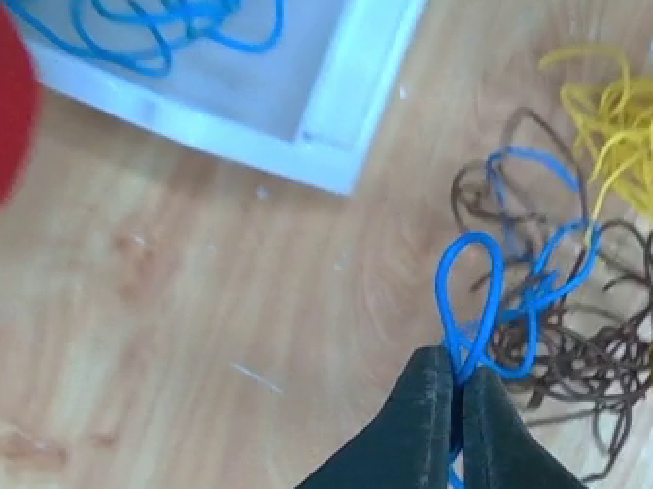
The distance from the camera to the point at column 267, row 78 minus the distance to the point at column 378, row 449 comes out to 22 centimeters.
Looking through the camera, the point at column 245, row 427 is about 33 centimeters away.
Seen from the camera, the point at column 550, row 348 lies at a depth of 31 centimeters.
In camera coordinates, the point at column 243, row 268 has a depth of 33 centimeters.
